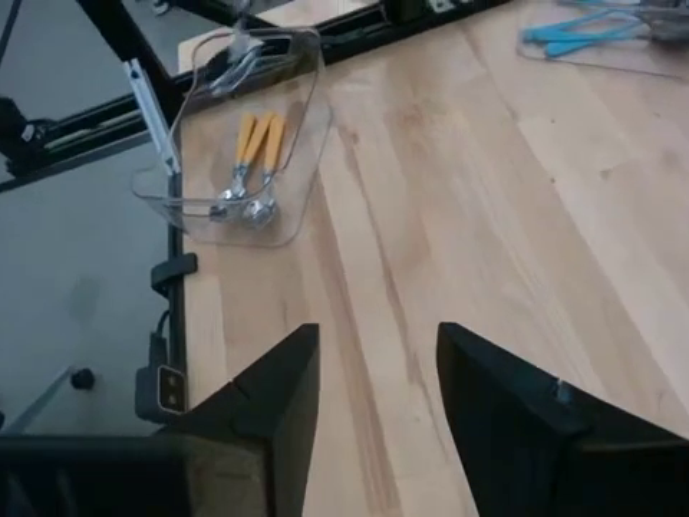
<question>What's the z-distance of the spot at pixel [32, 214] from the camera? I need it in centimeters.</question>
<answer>197.6 cm</answer>
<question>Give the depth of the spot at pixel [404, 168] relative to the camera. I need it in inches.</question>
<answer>21.5 in</answer>
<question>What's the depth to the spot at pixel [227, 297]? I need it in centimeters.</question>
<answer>51.6 cm</answer>
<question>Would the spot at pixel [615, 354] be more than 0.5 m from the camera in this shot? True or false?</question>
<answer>False</answer>
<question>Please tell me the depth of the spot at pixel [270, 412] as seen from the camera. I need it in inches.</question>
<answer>2.5 in</answer>
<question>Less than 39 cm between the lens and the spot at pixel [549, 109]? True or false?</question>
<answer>False</answer>
